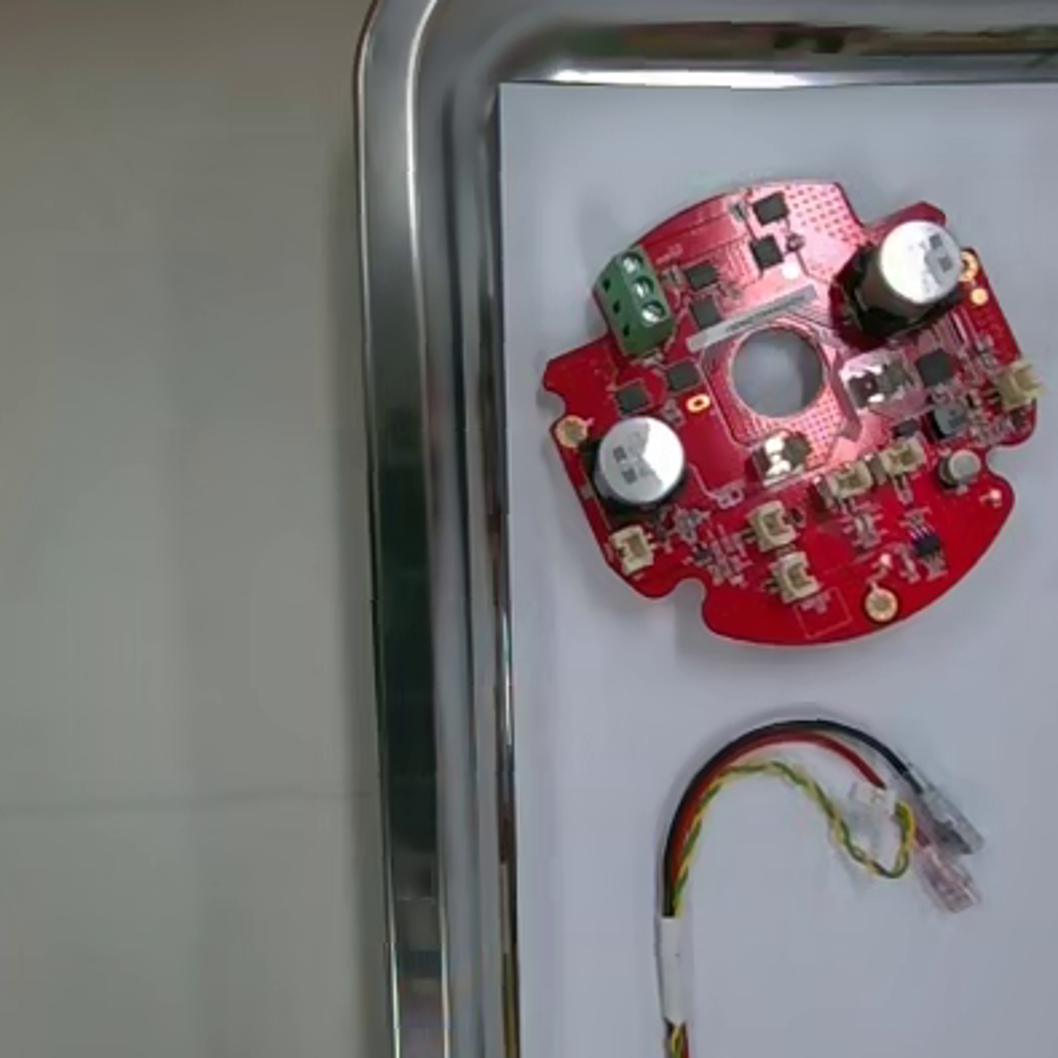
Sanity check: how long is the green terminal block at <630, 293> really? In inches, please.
~0.7 inches

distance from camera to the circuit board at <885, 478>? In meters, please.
~0.203 meters

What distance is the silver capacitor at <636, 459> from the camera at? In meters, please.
~0.190 meters

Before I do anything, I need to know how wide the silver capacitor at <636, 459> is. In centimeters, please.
~1.6 centimeters

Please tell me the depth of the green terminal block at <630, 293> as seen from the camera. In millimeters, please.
~200 millimeters

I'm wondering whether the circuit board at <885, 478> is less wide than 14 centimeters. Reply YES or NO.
YES

